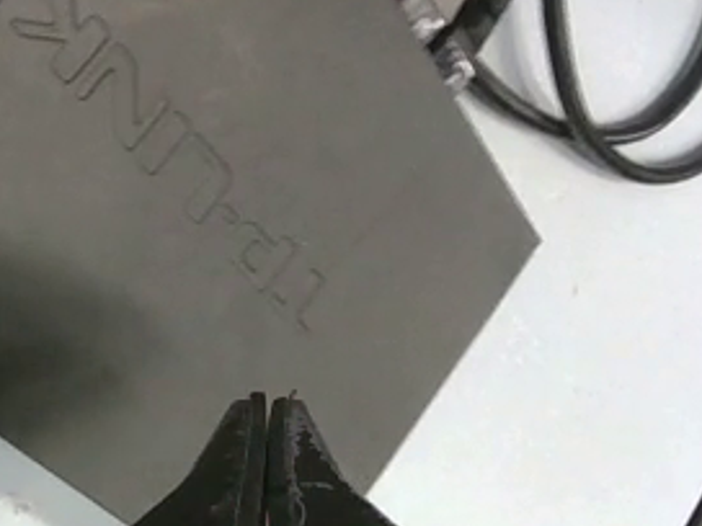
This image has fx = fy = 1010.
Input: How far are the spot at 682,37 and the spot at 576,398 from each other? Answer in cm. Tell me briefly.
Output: I get 10.5 centimeters.
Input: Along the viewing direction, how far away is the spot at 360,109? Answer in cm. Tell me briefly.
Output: The camera is 17.7 centimeters from the spot at 360,109.
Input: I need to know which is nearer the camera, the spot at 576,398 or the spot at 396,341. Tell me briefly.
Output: the spot at 396,341
